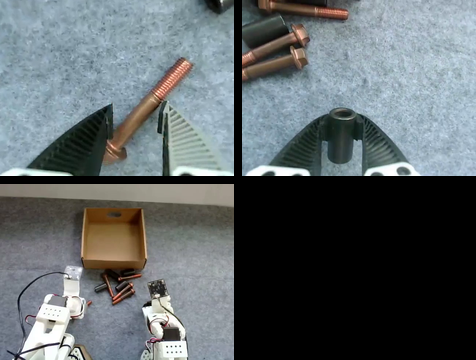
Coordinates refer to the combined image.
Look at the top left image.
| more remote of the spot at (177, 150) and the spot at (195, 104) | the spot at (195, 104) |
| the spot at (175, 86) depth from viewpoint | 12 centimetres |
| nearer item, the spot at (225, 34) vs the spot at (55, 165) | the spot at (55, 165) |
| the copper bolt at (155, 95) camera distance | 12 centimetres |
